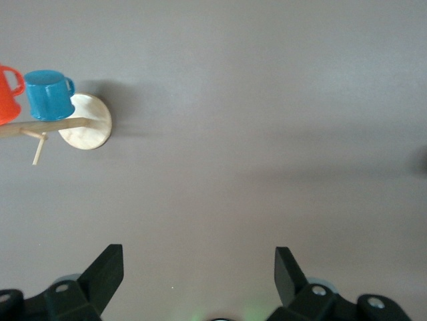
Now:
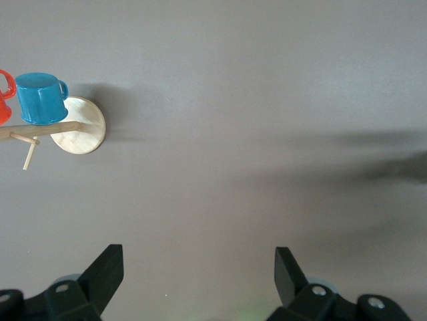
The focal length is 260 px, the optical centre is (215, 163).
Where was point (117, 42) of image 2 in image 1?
[121, 39]
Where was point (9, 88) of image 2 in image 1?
[18, 85]
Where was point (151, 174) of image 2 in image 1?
[157, 168]
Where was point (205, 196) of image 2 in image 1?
[210, 191]
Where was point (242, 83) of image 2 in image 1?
[246, 78]
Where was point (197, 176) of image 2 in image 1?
[202, 171]
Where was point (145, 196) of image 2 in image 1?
[151, 190]
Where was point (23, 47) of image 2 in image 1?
[31, 45]
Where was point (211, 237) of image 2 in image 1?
[216, 231]
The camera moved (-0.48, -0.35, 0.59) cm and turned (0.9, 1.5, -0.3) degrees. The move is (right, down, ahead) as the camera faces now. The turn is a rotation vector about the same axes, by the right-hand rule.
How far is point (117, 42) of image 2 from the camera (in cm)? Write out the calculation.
In image 1: (121, 39)
Lens distortion: small
Without the rotation = (121, 39) rotated by (-0.9, -1.5, 0.3) degrees = (115, 42)
Disparity in x = 115 - 117 = -2 px, too small to triangulate
Estimated depth ≈ 55.9 cm
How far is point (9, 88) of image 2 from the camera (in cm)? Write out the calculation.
In image 1: (18, 85)
Lens distortion: small
Without the rotation = (18, 85) rotated by (-0.9, -1.5, 0.3) degrees = (8, 87)
Disparity in x = 8 - 9 = -1 px, too small to triangulate
Estimated depth ≈ 37.1 cm
